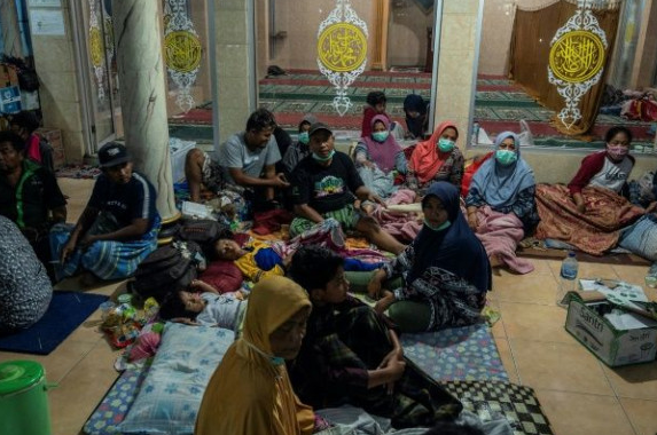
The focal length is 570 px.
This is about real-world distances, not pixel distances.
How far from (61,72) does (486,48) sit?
5.22m

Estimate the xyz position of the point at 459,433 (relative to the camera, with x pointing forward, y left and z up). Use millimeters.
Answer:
(1663, -375, -620)

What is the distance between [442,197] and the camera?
3.50 metres

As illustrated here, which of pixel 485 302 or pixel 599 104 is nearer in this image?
pixel 485 302

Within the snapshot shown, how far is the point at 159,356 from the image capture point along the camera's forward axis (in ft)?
10.7

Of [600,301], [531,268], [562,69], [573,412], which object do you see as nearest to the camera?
[573,412]

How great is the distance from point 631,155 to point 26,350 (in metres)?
5.64

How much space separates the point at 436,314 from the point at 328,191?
5.60ft

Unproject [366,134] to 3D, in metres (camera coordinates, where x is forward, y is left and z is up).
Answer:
(6.37, -0.42, 0.93)

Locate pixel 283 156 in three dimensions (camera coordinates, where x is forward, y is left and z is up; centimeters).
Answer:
(563, 44, 61)

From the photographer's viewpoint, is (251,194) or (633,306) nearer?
(633,306)

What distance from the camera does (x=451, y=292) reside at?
12.2 feet

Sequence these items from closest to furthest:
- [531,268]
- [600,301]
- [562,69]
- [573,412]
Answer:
1. [573,412]
2. [600,301]
3. [531,268]
4. [562,69]

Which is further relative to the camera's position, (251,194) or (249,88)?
(249,88)

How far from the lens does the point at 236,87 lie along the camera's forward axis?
22.3ft

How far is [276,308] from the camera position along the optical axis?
5.97ft

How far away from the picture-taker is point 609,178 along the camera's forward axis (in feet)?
18.4

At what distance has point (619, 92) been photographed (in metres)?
6.83

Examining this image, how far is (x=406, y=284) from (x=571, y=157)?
3644 millimetres

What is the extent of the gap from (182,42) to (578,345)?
5.42 m

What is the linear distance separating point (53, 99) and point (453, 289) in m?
5.92

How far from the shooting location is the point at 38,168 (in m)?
4.35

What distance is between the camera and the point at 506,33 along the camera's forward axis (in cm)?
650
